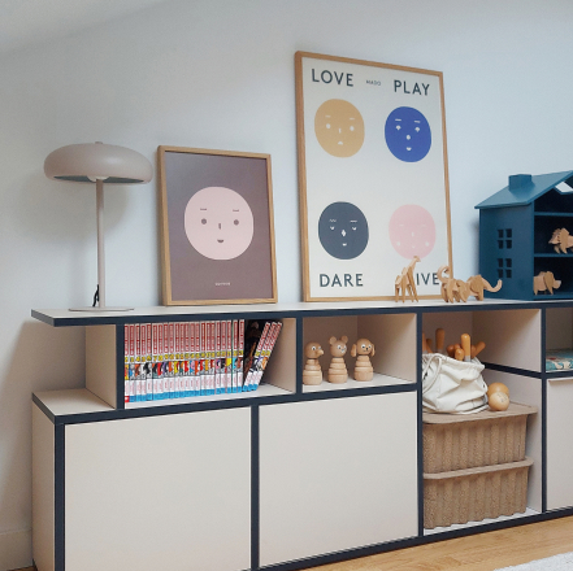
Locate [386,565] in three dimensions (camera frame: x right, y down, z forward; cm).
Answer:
(30, 83, 216)

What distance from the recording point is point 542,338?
8.35 feet

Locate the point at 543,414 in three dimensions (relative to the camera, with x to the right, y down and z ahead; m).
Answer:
(0.89, 0.45, 2.54)

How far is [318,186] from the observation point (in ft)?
8.55

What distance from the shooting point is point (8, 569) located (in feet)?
7.22

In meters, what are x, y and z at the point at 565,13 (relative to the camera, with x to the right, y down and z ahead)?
(1.17, -1.14, 3.14)

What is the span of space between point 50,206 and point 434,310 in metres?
1.22

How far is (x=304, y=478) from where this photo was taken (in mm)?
2141

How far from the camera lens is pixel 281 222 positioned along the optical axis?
257 cm

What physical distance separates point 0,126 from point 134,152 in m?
0.44

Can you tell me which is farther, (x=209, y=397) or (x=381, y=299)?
(x=381, y=299)

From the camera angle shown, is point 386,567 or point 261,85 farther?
point 261,85

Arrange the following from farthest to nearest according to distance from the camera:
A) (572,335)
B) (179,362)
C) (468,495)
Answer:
(572,335), (468,495), (179,362)

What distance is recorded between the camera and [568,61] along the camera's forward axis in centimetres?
315

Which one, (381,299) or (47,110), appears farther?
(381,299)

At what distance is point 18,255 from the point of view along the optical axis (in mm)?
2227

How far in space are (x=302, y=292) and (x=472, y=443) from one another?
771 millimetres

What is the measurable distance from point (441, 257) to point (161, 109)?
1.15 meters

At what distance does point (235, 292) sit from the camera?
2413 millimetres

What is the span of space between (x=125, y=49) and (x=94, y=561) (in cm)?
150

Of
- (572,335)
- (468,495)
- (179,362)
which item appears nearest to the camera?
(179,362)

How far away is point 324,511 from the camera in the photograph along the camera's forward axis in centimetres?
217

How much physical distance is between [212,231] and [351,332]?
622 millimetres
